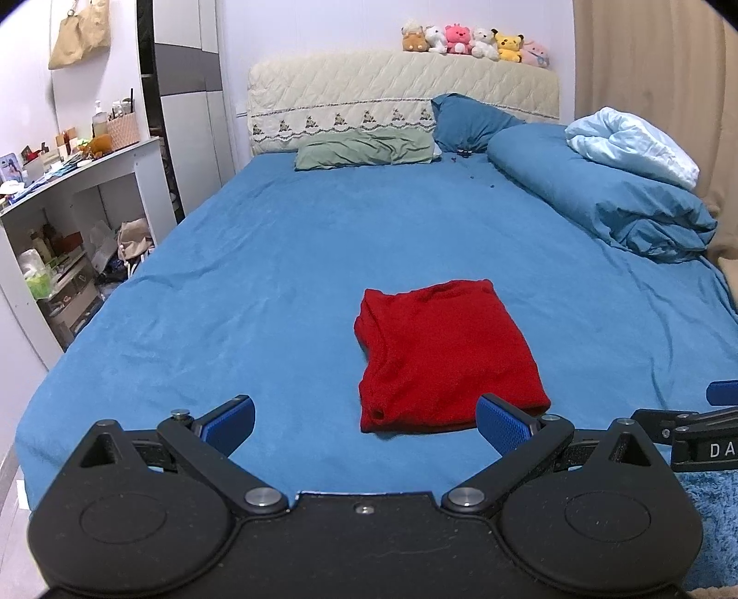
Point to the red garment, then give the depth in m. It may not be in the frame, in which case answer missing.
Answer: (x=442, y=355), 0.436 metres
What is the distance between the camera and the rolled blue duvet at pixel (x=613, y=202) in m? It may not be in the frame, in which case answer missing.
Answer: 0.649 metres
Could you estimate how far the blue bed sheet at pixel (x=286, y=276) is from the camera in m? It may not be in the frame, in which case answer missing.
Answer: 0.669 metres
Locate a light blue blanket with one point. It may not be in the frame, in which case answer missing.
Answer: (x=632, y=147)
